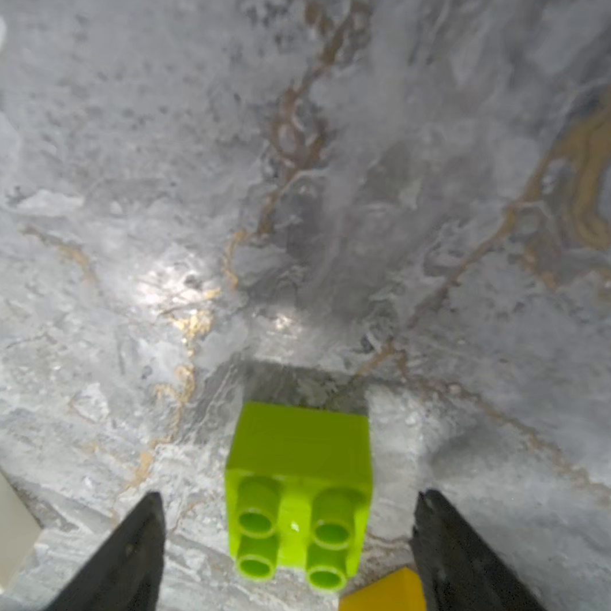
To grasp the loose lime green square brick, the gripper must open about 3 cm.
